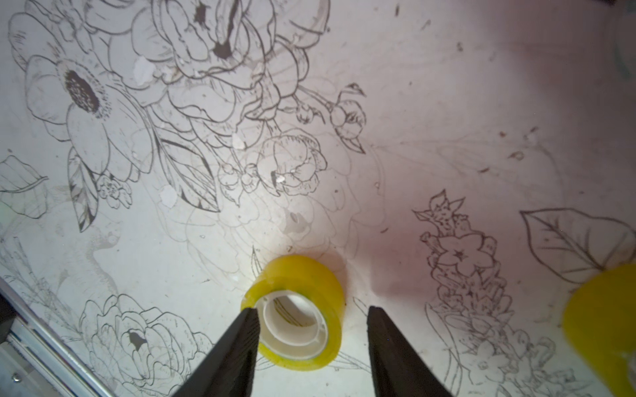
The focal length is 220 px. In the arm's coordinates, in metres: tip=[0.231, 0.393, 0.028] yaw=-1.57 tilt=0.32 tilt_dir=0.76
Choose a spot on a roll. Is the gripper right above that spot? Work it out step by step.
Roll: at (294, 294)
Going straight down, the gripper lands at: (315, 317)
Offset right in the picture ≈ -0.009 m
Offset up in the picture ≈ 0.009 m
Picture right, in the arm's axes = (cos(yaw), sin(yaw)) = (cos(-1.57), sin(-1.57)) = (0.001, -1.000)
Picture up, in the arm's axes = (-sin(yaw), cos(yaw)) = (1.000, 0.001)
Move = offset right × picture right + offset up × picture up = -0.009 × (0.001, -1.000) + 0.009 × (1.000, 0.001) = (0.009, 0.009) m
Target = tip + move = (0.231, 0.393) + (0.009, 0.009) = (0.240, 0.402) m
Length of the move = √(0.009² + 0.009²) = 0.013 m
Lined up (within 0.02 m)? 0.013 < 0.02, so yes
